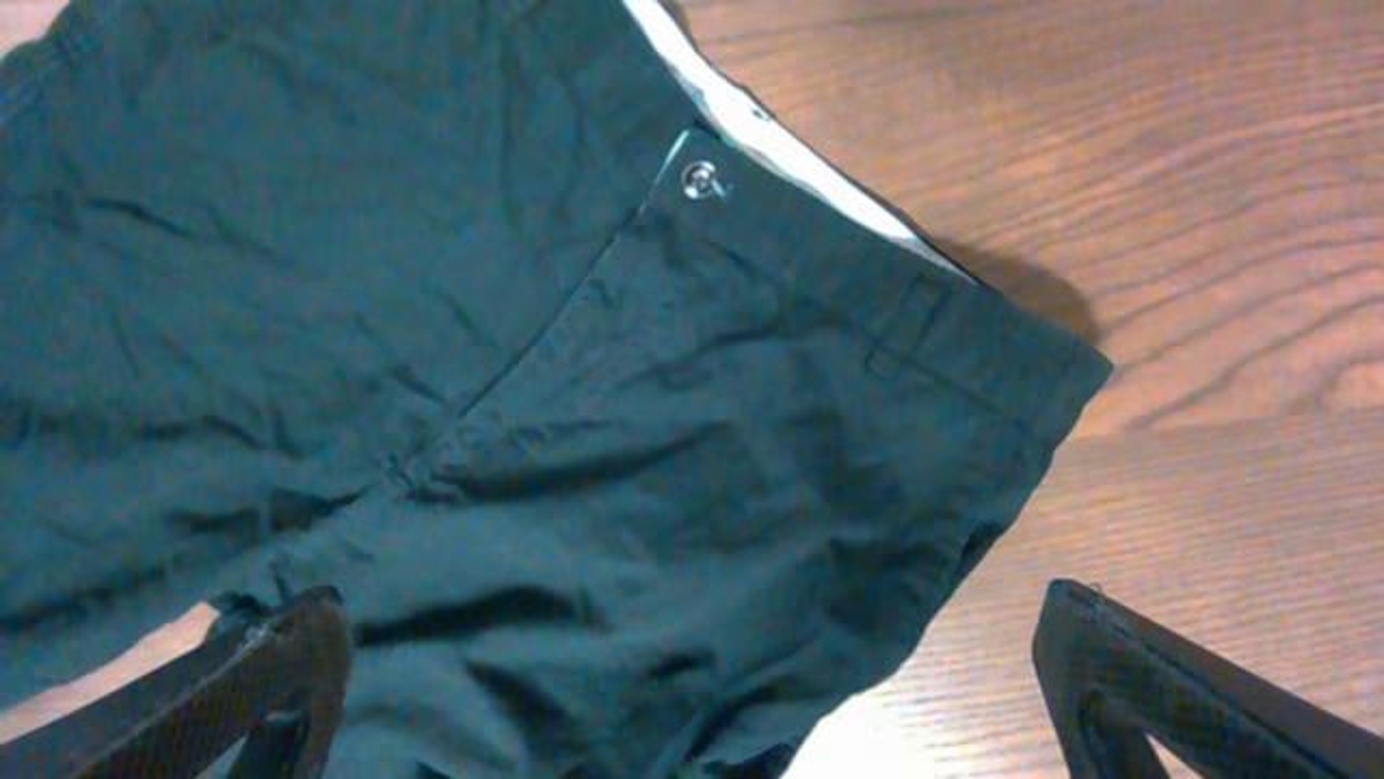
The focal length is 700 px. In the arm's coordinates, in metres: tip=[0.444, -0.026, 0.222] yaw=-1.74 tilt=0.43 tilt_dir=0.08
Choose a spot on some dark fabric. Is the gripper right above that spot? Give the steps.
Dark fabric: pixel (641, 431)
Where the gripper would land: (745, 455)
Offset right in the picture ≈ -0.049 m
Offset up in the picture ≈ 0.010 m
Picture right, in the arm's axes = (cos(yaw), sin(yaw)) = (cos(-1.74), sin(-1.74)) = (-0.168, -0.986)
Picture up, in the arm's axes = (-sin(yaw), cos(yaw)) = (0.986, -0.168)
Move = offset right × picture right + offset up × picture up = -0.049 × (-0.168, -0.986) + 0.010 × (0.986, -0.168) = (0.018, 0.047) m
Goal = tip + move = (0.444, -0.026) + (0.018, 0.047) = (0.462, 0.021) m
Distance to move = √(0.018² + 0.047²) = 0.050 m
Lined up (within 0.02 m)? 0.050 ≥ 0.02, so no
